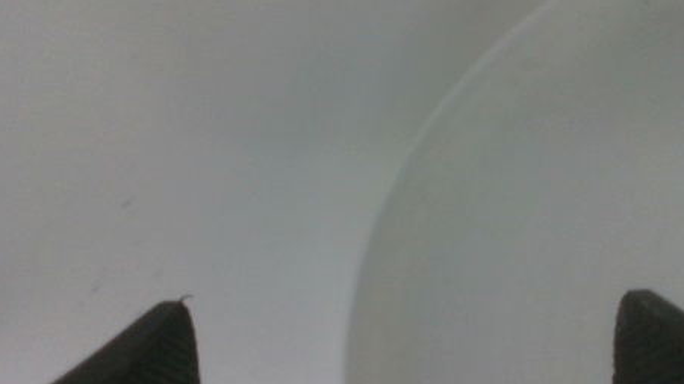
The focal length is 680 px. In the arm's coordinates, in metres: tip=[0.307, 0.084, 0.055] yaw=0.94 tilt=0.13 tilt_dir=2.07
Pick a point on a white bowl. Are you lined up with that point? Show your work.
White bowl: at (654, 129)
Where the gripper would land: (394, 259)
Gap right in the picture: about 0.060 m
Gap up in the picture: about 0.026 m
Picture right, in the arm's axes = (cos(yaw), sin(yaw)) = (cos(0.94), sin(0.94)) = (0.590, 0.808)
Picture up, in the arm's axes = (-sin(yaw), cos(yaw)) = (-0.808, 0.590)
Move = gap right * picture right + gap up * picture up = 0.060 * (0.590, 0.808) + 0.026 * (-0.808, 0.590) = (0.014, 0.064) m
Target = tip + move = (0.307, 0.084) + (0.014, 0.064) = (0.321, 0.148) m
Distance to move = sqrt(0.014^2 + 0.064^2) = 0.066 m
Lined up (within 0.02 m)? 0.066 >= 0.02, so no
